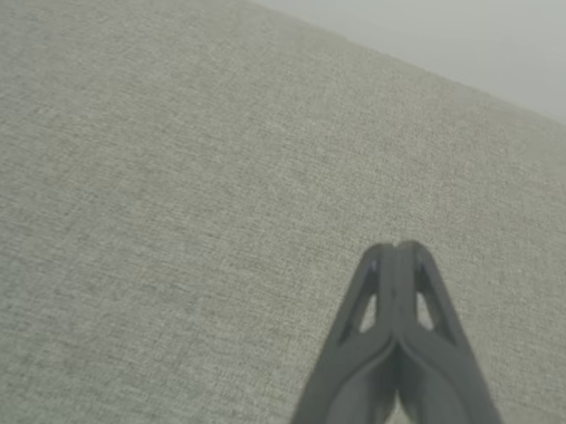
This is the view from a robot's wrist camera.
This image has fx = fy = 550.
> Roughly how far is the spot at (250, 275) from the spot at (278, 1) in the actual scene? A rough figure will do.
about 21 inches
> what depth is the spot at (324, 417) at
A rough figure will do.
about 3 inches
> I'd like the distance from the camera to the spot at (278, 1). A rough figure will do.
about 27 inches
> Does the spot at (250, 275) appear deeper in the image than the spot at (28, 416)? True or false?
true
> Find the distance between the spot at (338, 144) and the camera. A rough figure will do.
about 12 inches
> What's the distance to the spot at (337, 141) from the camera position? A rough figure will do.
about 13 inches
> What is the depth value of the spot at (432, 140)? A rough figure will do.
about 14 inches
